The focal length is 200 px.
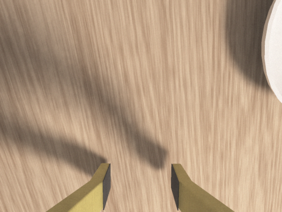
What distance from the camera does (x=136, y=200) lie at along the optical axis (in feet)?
0.60

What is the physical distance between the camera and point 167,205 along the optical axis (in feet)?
0.63

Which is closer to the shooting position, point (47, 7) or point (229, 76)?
point (47, 7)

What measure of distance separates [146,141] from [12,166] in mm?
105

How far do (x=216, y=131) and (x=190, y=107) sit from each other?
0.113 ft

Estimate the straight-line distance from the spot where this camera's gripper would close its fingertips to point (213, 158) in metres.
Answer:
0.07

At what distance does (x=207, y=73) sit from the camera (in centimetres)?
15.9

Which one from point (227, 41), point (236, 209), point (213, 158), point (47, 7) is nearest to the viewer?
point (47, 7)

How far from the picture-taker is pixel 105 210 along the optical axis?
18.2cm

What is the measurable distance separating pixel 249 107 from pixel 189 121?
0.178 feet

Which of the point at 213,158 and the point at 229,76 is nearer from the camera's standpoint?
the point at 229,76

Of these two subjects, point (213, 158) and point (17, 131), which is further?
point (213, 158)

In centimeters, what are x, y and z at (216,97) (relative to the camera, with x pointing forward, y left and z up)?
(16.6, -6.2, 0.7)

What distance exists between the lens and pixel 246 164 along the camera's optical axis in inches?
7.54

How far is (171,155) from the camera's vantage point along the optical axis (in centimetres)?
17.6

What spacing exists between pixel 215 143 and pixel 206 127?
0.063 ft

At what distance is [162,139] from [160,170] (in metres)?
0.03

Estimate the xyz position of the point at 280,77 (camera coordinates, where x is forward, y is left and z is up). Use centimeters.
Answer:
(16.1, -11.0, 2.2)

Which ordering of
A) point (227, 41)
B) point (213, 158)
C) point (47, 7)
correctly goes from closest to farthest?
point (47, 7)
point (227, 41)
point (213, 158)

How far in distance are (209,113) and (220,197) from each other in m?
0.09

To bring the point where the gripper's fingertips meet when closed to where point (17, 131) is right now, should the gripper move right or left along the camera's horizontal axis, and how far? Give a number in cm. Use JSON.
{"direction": "left", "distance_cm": 9.0}

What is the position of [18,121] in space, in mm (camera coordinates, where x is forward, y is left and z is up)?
(147, 88, -11)

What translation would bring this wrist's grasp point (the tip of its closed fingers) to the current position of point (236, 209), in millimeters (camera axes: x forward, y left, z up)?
(41, -98, -49)

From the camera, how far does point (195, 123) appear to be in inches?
6.69

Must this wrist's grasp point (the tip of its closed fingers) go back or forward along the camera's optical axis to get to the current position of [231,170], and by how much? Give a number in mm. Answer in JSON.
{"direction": "forward", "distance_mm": 25}

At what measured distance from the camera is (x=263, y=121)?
7.09 inches

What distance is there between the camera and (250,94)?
170 millimetres
